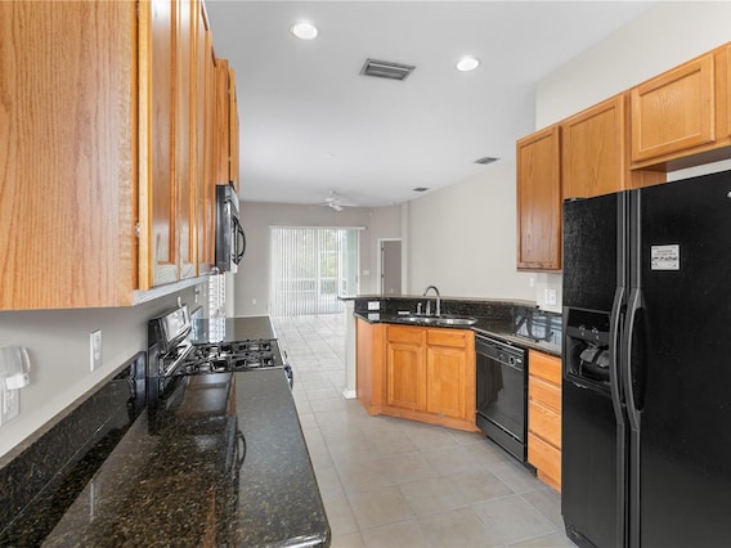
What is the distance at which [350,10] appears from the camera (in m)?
2.33

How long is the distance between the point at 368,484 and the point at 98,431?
6.18ft

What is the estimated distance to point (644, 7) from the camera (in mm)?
2220

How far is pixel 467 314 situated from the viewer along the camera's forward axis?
4.07 m

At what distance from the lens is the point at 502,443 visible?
10.1 ft

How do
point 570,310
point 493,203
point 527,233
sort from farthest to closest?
1. point 493,203
2. point 527,233
3. point 570,310

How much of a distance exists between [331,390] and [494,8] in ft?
12.6

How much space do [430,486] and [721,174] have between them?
2291 mm

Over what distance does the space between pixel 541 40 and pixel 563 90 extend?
49cm

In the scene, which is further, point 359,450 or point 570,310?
point 359,450

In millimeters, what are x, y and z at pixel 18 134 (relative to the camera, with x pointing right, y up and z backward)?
(-553, 223, -688)

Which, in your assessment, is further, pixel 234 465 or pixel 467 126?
pixel 467 126

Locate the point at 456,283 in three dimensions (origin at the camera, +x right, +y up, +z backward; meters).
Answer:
(1.69, -0.18, -7.64)

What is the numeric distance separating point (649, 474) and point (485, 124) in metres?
3.54

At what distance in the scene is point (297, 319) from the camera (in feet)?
32.9

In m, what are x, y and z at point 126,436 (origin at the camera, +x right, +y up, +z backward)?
(-0.71, -0.49, -1.27)

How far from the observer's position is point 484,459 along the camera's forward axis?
3031 millimetres

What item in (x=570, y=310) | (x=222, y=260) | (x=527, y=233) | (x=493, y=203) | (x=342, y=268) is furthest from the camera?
(x=342, y=268)

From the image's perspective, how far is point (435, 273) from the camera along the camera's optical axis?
8497 millimetres

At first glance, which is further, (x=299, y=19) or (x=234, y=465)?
(x=299, y=19)

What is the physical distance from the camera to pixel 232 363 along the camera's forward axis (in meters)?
2.16

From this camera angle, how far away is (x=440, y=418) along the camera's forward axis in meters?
3.64

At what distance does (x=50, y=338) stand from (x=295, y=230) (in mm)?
9422
